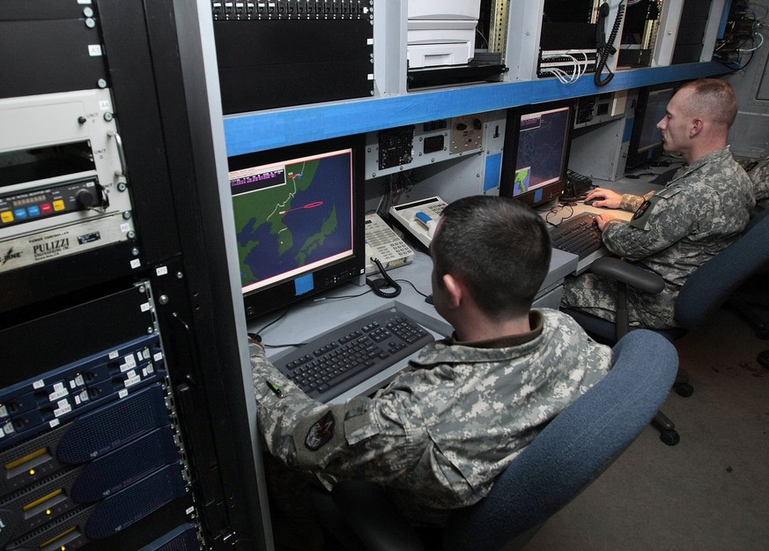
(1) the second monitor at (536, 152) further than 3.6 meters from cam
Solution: No
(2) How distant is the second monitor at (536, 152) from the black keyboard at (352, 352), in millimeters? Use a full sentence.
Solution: Measured in 3D, the distance from the black keyboard at (352, 352) to the second monitor at (536, 152) is 1142 millimeters.
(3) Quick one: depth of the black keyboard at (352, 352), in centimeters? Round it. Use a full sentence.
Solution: From where the picture was taken, the black keyboard at (352, 352) is about 154 centimeters away.
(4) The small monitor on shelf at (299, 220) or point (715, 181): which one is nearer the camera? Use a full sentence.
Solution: In this photo, of the small monitor on shelf at (299, 220) and point (715, 181), the one closer to the camera is the small monitor on shelf at (299, 220).
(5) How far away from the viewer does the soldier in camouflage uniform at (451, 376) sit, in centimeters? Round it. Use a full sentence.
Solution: Relative to the camera, the soldier in camouflage uniform at (451, 376) sits at a depth of 117 centimeters.
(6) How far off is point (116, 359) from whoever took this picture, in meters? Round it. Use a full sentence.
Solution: From the viewpoint of this photo, point (116, 359) is 1.13 meters away.
